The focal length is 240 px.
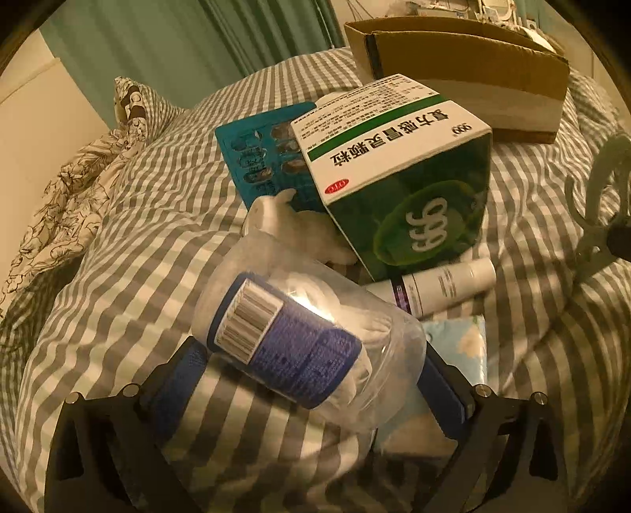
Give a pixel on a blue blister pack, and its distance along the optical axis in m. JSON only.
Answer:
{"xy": [260, 150], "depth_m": 0.143}

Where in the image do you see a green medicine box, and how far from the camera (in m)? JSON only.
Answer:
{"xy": [398, 173], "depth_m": 0.077}

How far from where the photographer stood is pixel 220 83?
1229 millimetres

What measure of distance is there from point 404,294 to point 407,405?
2.41 inches

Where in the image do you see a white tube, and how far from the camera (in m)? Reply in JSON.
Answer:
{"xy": [445, 287], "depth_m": 0.120}

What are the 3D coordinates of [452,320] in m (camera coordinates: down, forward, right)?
(0.026, 0.107, 0.075)

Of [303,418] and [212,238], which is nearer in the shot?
[303,418]

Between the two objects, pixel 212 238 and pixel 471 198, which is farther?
pixel 212 238

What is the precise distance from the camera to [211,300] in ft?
0.27

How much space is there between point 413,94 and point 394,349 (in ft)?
0.38

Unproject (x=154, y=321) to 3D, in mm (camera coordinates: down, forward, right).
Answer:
(27, 109, -80)

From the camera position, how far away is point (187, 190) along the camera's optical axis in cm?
24.2

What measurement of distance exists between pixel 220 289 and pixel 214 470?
0.266ft

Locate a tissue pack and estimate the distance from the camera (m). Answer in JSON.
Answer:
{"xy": [462, 343], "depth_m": 0.095}

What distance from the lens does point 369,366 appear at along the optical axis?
80mm

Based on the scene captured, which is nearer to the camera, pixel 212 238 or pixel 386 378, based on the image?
pixel 386 378

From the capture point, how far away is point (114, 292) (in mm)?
110

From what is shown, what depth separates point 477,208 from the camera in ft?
0.33

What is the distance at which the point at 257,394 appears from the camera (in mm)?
104

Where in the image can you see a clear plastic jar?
(310, 339)

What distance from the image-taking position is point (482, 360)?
0.09 metres
